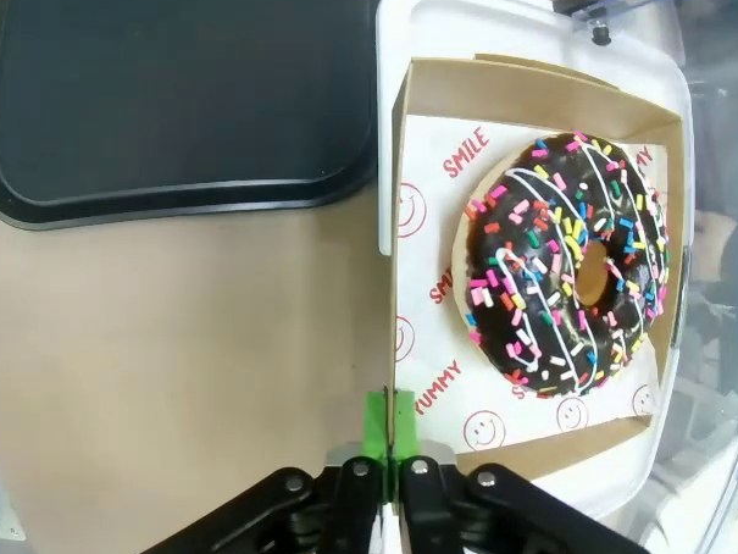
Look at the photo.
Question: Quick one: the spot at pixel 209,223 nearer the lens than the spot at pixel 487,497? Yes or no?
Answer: No

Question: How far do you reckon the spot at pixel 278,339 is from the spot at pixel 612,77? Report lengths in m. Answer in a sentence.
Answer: Taking depth into account, the spot at pixel 278,339 and the spot at pixel 612,77 are 0.244 m apart.

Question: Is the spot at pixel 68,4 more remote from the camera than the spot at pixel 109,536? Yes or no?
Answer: No

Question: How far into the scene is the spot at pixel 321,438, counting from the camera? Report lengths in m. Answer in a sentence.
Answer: Relative to the camera, the spot at pixel 321,438 sits at a depth of 0.243 m.

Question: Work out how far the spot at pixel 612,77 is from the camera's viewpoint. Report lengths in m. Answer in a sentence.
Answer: Measured from the camera, the spot at pixel 612,77 is 0.216 m away.

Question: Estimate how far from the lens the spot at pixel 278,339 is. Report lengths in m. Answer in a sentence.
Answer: Looking through the camera, the spot at pixel 278,339 is about 0.231 m away.

